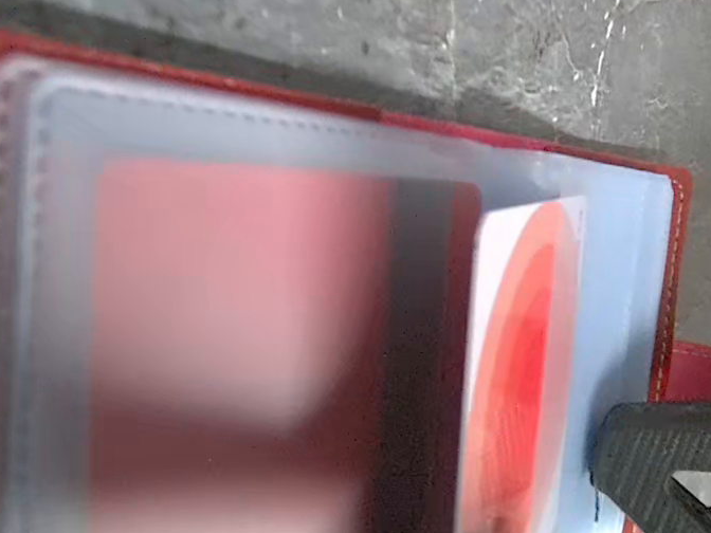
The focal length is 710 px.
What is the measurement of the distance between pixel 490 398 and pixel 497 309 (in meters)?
0.013

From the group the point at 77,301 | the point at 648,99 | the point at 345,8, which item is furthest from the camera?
the point at 648,99

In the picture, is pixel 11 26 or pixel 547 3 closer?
pixel 11 26

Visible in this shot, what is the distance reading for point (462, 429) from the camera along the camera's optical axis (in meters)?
0.100

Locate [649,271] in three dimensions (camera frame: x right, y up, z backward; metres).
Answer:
(0.065, -0.001, -0.147)

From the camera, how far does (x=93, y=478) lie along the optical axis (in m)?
0.072

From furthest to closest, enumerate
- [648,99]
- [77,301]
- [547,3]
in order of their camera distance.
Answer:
[648,99]
[547,3]
[77,301]

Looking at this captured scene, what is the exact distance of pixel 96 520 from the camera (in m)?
0.073

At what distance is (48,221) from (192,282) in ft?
0.045

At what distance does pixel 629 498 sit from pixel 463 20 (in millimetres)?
94

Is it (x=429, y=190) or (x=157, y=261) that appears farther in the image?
(x=429, y=190)

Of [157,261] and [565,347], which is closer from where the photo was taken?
[157,261]

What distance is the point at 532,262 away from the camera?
10.9 cm

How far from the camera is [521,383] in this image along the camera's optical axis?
0.367 feet

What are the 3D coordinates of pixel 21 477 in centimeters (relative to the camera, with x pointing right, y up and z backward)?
(-2.8, -1.7, -6.9)

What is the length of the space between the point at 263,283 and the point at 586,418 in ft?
0.274

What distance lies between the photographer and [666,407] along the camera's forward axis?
137 mm

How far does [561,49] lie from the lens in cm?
12.8

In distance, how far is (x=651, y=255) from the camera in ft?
0.482

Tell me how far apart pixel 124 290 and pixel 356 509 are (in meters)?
0.042

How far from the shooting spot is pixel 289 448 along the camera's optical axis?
3.39 inches

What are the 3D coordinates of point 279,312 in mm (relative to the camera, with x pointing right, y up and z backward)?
(-8, -5, -82)

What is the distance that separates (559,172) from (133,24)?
2.63 inches
